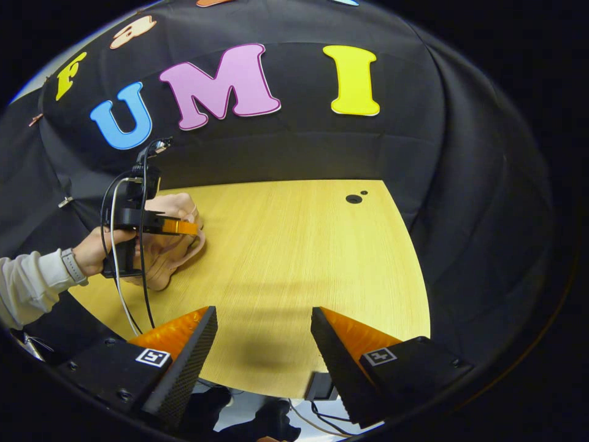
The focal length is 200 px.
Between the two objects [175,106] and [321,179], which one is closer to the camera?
[175,106]

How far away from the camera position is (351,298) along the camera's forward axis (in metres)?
0.368

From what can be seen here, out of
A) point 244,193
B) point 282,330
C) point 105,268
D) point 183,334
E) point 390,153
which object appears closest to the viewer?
point 183,334

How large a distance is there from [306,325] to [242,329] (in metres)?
0.128

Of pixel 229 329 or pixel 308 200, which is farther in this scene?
pixel 308 200

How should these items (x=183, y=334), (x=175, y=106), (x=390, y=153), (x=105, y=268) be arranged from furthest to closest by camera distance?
(x=390, y=153) → (x=175, y=106) → (x=105, y=268) → (x=183, y=334)

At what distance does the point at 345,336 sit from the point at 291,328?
27.9 centimetres

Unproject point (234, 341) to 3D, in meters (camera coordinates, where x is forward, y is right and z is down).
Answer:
(0.304, -0.108, 0.272)

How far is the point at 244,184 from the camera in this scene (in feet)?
2.541

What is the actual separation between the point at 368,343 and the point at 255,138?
65.8 centimetres

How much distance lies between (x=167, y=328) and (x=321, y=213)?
0.538 meters

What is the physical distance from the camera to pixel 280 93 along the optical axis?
460mm

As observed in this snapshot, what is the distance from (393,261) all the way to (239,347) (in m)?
0.403

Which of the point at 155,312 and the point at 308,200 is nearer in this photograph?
the point at 155,312

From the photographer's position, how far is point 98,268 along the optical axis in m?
0.176

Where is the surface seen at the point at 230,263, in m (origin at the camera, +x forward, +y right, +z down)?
(0.472, -0.161, 0.123)

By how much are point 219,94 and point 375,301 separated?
74.1cm

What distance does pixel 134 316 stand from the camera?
1.075ft

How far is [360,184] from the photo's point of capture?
2.274 ft

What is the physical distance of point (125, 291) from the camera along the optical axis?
0.388 m

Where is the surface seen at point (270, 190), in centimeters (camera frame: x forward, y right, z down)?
(71.5, -8.8, -12.9)

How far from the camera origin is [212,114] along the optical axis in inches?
19.62

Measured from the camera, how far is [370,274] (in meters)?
0.406
